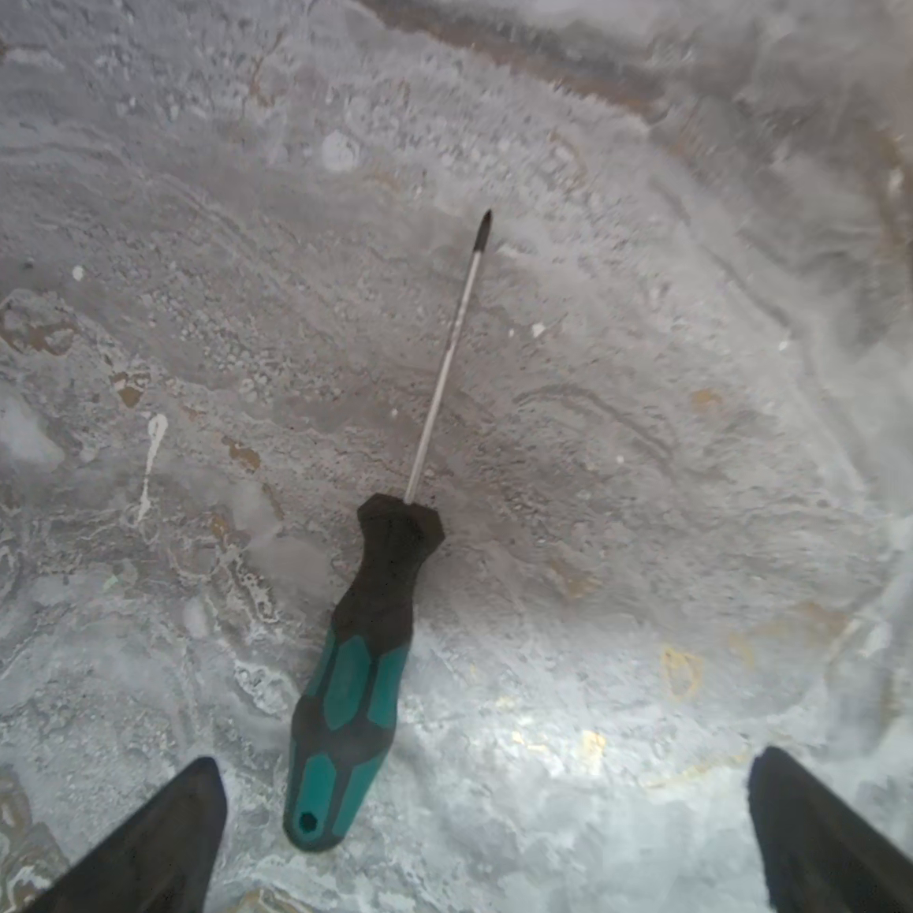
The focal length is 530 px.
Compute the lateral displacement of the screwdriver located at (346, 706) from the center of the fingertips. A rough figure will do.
Left: 33 millimetres
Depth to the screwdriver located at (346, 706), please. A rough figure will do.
Approximately 129 millimetres
